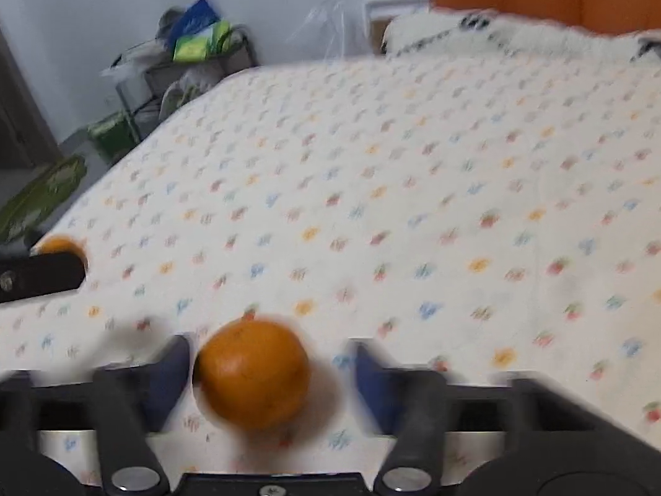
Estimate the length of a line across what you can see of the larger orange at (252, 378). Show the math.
True size ≈ 3.4 cm
Edges: (218, 417), (294, 332)
Size in the image = sqrt((294 - 218)^2 + (417 - 332)^2) = 114 px
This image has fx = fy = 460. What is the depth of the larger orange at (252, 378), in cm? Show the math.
Distance from the camera = focal length * true size / size in the image = 460 * 3.4 / 114 = 13.7 cm
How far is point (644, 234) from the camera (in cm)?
17.1
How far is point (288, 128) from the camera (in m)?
0.349
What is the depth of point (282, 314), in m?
0.205
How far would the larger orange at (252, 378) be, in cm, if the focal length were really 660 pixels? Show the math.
Distance from the camera = focal length * true size / size in the image = 660 * 3.4 / 114 = 19.7 cm
